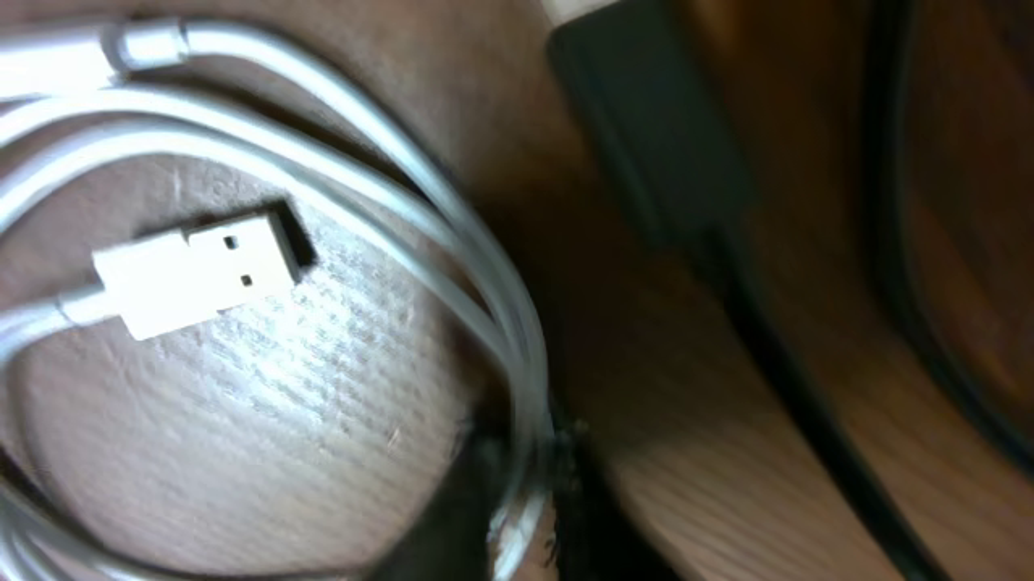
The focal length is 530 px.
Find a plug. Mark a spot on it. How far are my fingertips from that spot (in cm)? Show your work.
Where the fingertips would meet: at (511, 480), depth: about 9.5 cm
Plug: at (181, 275), depth: about 8.1 cm
Forward = object depth - fingertip depth = 8.1 - 9.5 = -1.4 cm
Right of the fingertips: about -5.1 cm
Down from the fingertips: about -3.7 cm
Total distance = sqrt(forward^2 + right^2 + down^2) = sqrt((-1.4)^2 + (-5.1)^2 + (-3.7)^2) = 6.5 cm
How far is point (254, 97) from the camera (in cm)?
7.3
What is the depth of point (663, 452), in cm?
9.8
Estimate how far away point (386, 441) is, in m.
0.097
